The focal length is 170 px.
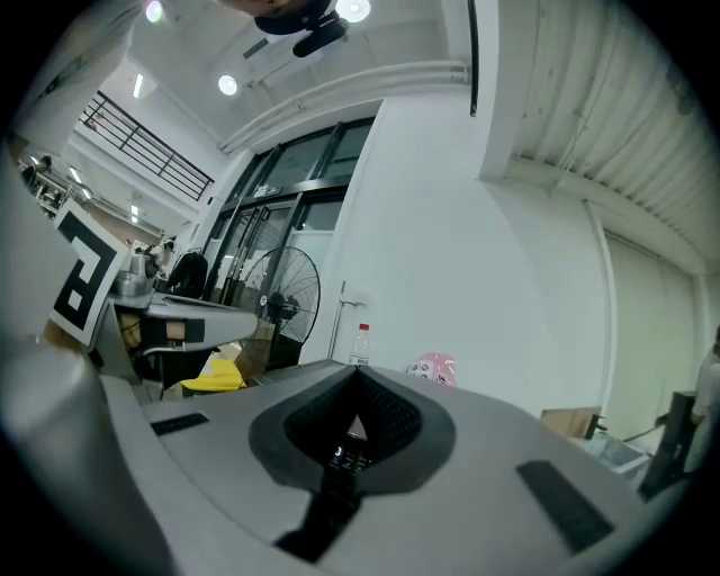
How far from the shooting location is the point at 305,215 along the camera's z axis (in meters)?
2.108

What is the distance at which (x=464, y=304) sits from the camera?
94.5 centimetres

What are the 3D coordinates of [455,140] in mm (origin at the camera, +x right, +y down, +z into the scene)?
(936, -1442, 1263)

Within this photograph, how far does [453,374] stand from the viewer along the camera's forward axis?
48.3 centimetres

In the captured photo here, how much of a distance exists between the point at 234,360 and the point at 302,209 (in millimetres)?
1889

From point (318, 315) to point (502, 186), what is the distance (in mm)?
1780

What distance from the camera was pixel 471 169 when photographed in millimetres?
1136

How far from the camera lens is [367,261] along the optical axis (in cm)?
121.8

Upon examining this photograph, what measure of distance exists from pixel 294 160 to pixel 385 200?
8.546 ft

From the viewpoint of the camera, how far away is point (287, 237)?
197.0 cm

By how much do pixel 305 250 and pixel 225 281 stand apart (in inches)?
56.83

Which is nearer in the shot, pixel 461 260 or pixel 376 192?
pixel 461 260

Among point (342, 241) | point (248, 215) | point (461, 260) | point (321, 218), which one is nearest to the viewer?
point (461, 260)

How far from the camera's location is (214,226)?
9.583ft

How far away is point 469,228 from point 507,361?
896 millimetres

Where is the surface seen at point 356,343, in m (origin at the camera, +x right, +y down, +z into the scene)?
(-0.015, 0.182, 0.507)

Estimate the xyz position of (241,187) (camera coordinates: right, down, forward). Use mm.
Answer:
(-2763, -2246, 3137)

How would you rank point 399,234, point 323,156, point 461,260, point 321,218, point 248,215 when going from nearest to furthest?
point 461,260 → point 399,234 → point 321,218 → point 323,156 → point 248,215

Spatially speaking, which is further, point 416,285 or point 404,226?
point 404,226

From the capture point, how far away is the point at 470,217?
1.055 m

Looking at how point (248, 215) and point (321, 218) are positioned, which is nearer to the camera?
point (321, 218)

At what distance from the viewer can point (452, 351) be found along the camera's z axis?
0.900m

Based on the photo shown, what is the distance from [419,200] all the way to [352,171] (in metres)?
1.358
